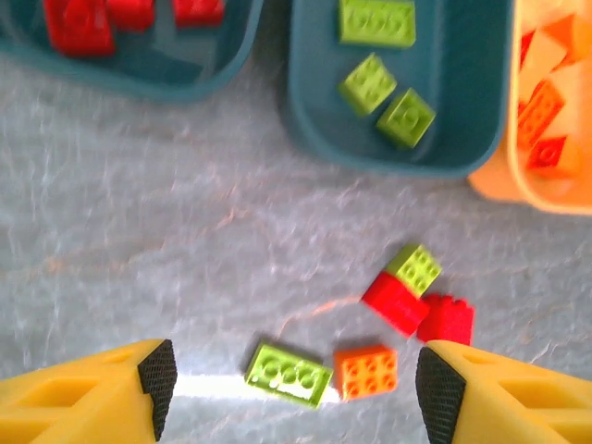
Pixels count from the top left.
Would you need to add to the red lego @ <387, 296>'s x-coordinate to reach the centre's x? No
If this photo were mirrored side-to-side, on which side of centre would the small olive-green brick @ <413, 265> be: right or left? Left
